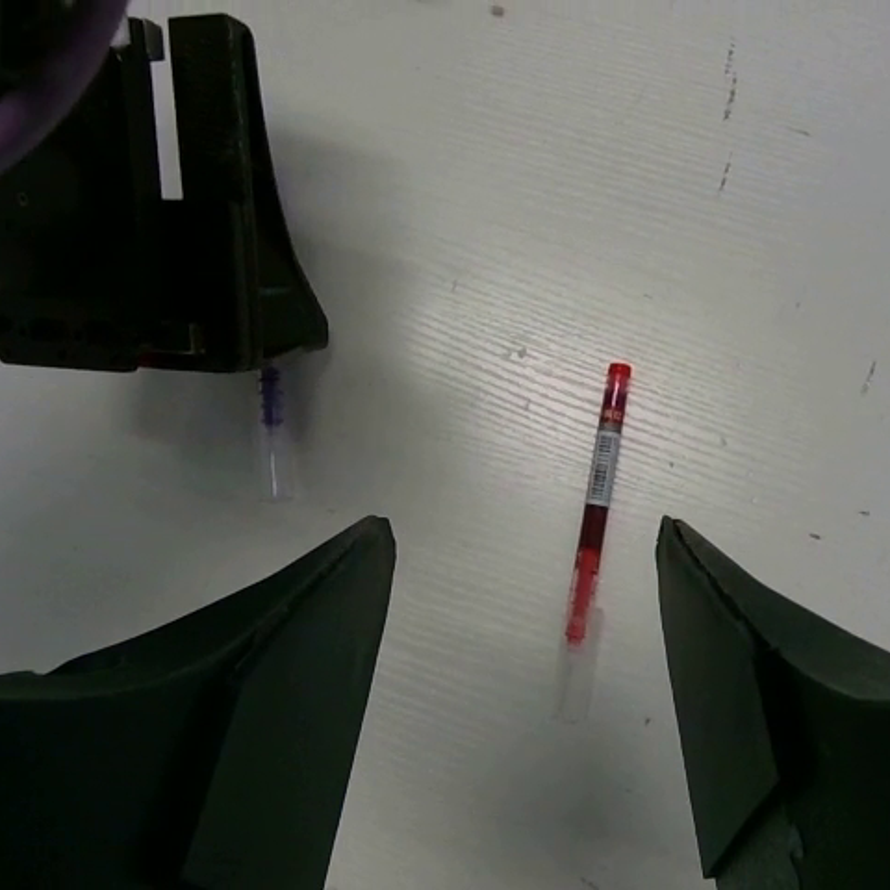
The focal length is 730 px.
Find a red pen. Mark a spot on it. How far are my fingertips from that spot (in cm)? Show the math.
Where the fingertips would meet: pixel (524, 537), depth ≈ 14.9 cm
Red pen: pixel (581, 635), depth ≈ 28.8 cm
Ahead = object depth - fingertip depth = 28.8 - 14.9 = 13.9 cm
Right of the fingertips ≈ 1.7 cm
Down from the fingertips ≈ 5.4 cm
Distance = √(ahead² + right² + down²) = √(13.9² + 1.7² + 5.4²) = 15.0 cm
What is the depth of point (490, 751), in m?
0.285
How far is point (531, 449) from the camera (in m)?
0.298
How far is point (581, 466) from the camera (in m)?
0.297
